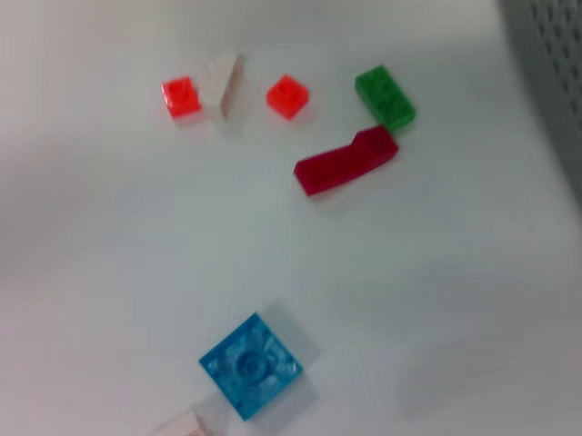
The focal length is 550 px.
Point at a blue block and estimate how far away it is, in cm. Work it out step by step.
Pixel: (251, 367)
Endpoints: (222, 390), (280, 341)
Size in the image = sqrt((280 - 222)^2 + (390 - 341)^2) = 76 px
Real size: about 2.9 cm
Distance from the camera = focal length * real size / size in the image = 550 * 2.9 / 76 = 21.0 cm
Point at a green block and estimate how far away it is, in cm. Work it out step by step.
Pixel: (383, 95)
Endpoints: (365, 73), (404, 125)
Size in the image = sqrt((404 - 365)^2 + (125 - 73)^2) = 65 px
Real size: about 3.2 cm
Distance from the camera = focal length * real size / size in the image = 550 * 3.2 / 65 = 27.1 cm
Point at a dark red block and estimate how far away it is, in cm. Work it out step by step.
Pixel: (320, 173)
Endpoints: (300, 183), (392, 138)
Size in the image = sqrt((392 - 300)^2 + (183 - 138)^2) = 102 px
Real size: about 4.7 cm
Distance from the camera = focal length * real size / size in the image = 550 * 4.7 / 102 = 25.3 cm
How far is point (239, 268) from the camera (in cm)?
24.4
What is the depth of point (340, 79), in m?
0.28
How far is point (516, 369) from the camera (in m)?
0.22
